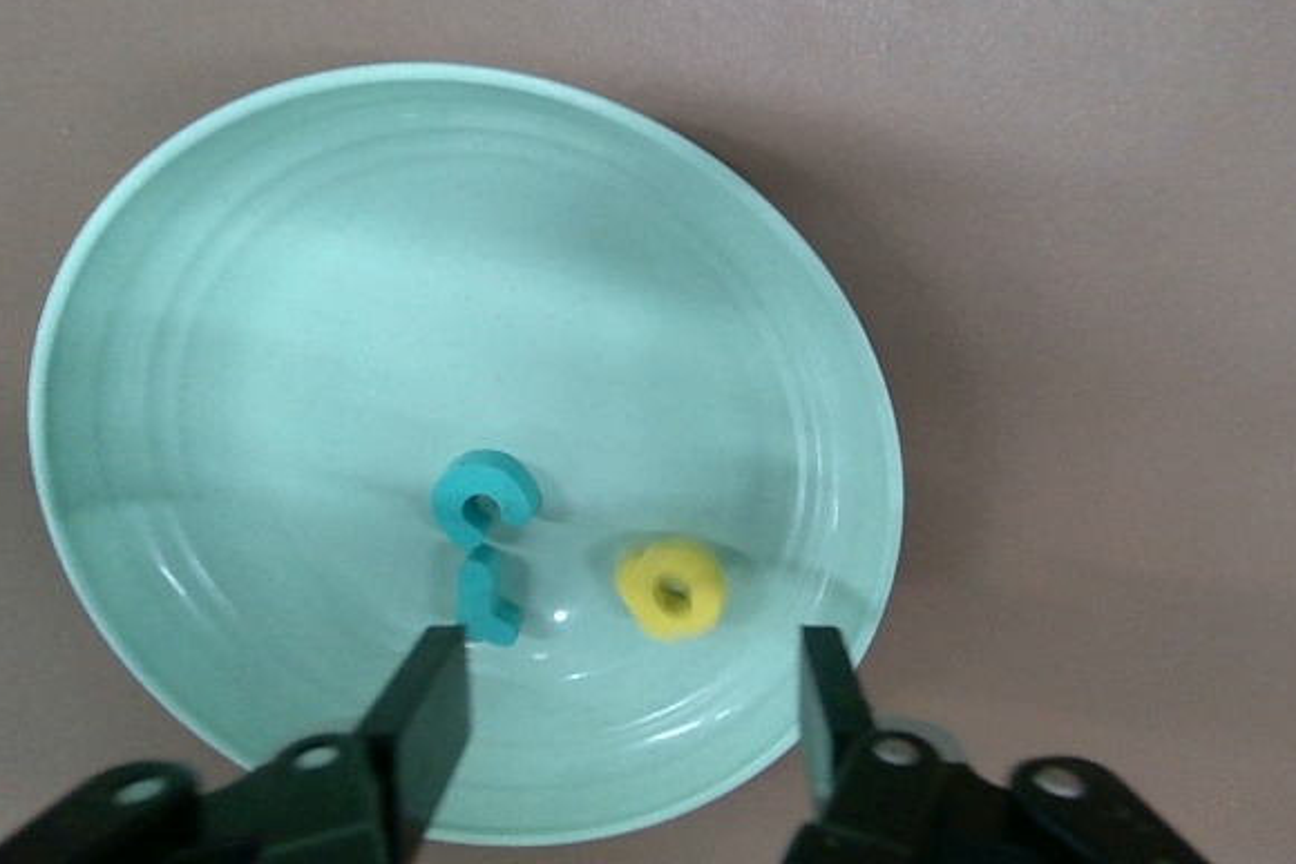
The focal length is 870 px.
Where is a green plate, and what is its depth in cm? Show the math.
Position in the image: (367, 284)
Edges: (50, 290), (883, 606)
Size in the image = √((883 − 50)² + (606 − 290)²) = 891 px
Real size ≈ 19.5 cm
Depth = focal length × real size ÷ size in the image = 870 × 19.5 ÷ 891 = 19.0 cm
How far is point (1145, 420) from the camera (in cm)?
20.9
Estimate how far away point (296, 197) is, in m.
0.19
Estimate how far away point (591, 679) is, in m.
0.23
